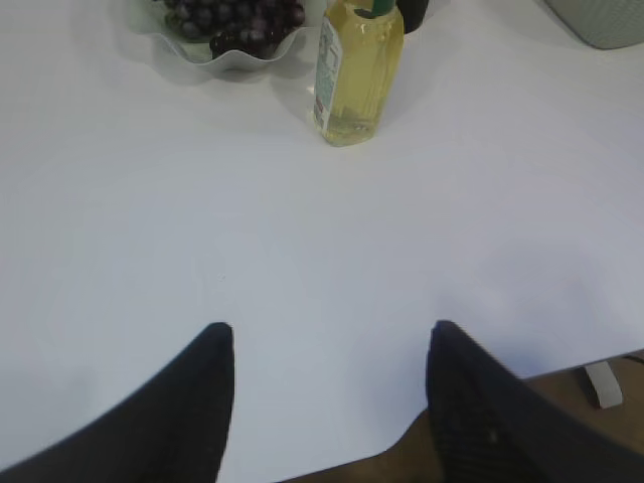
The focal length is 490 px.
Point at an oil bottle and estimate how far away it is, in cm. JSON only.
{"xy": [363, 30], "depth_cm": 39.1}
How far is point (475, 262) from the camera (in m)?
0.46
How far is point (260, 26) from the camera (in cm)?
51.4
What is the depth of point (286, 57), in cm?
55.8
